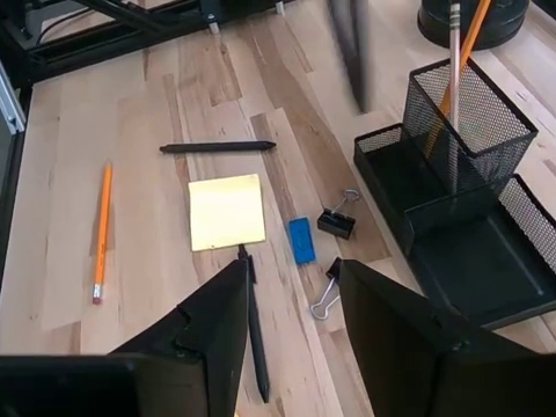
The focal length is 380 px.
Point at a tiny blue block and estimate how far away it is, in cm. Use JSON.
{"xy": [299, 226], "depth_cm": 37.6}
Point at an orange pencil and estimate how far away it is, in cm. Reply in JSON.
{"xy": [109, 168], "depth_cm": 46.8}
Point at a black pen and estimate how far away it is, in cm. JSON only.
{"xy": [265, 395], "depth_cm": 30.1}
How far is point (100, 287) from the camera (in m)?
0.383
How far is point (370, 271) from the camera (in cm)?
9.4
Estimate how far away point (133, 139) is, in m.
0.493
